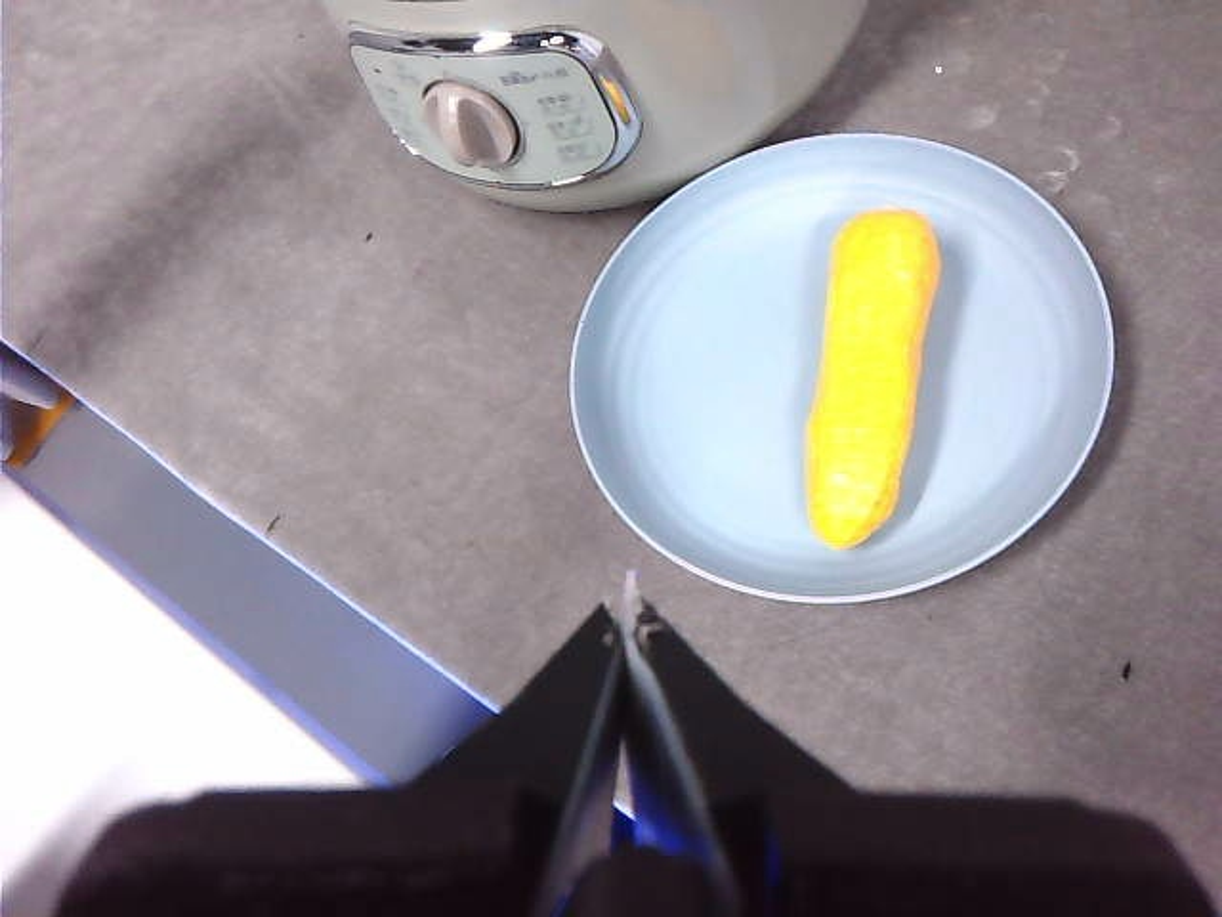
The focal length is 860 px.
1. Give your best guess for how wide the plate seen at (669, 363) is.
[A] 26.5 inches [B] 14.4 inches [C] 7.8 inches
C
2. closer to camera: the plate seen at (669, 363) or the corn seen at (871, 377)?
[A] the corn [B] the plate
A
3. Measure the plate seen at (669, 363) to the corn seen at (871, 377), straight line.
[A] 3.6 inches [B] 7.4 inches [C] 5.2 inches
A
